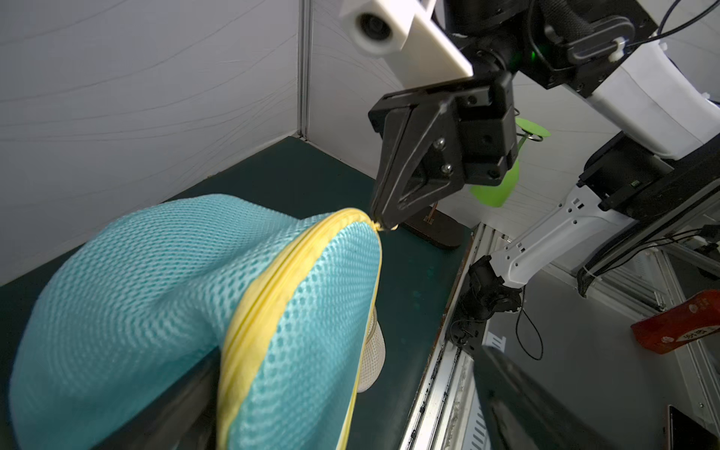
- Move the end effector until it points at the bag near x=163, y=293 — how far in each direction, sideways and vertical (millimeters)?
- left by 73 mm, then up by 21 mm
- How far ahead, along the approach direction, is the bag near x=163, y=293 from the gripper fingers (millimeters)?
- 11 mm
